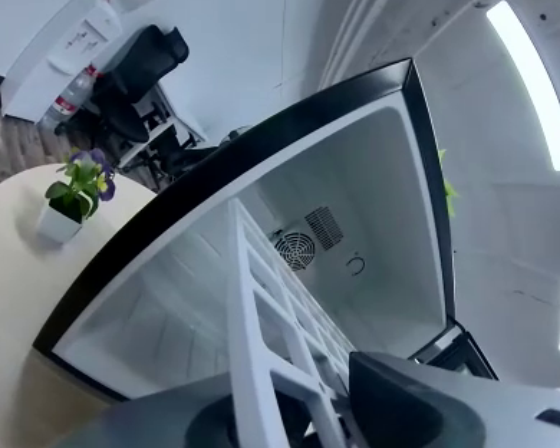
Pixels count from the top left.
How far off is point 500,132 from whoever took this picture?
Point 500,132 sits about 66.4 inches away.
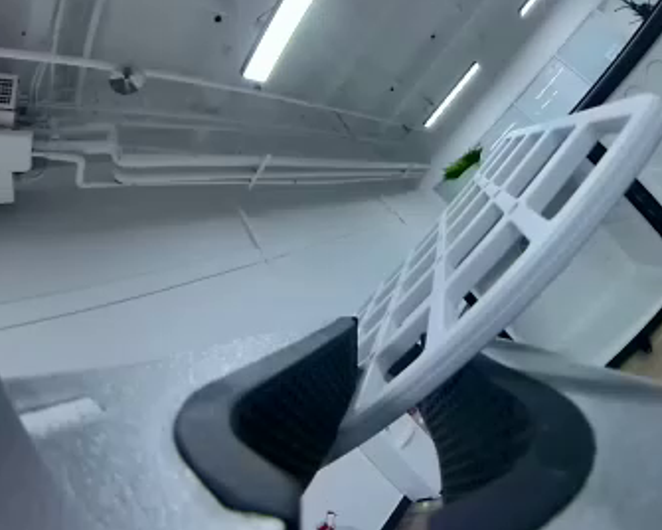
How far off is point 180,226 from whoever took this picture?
Point 180,226 sits about 103.2 inches away.
